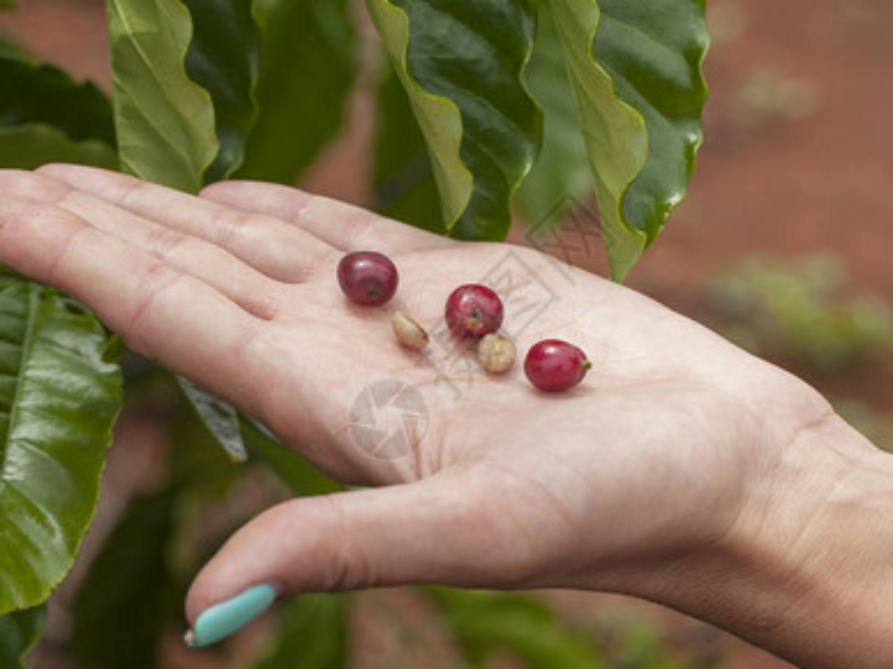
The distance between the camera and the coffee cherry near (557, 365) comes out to 16.4 inches.
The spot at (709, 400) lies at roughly 15.9 inches from the camera.
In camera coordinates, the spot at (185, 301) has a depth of 15.6 inches.
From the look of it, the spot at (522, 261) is 17.8 inches from the camera.
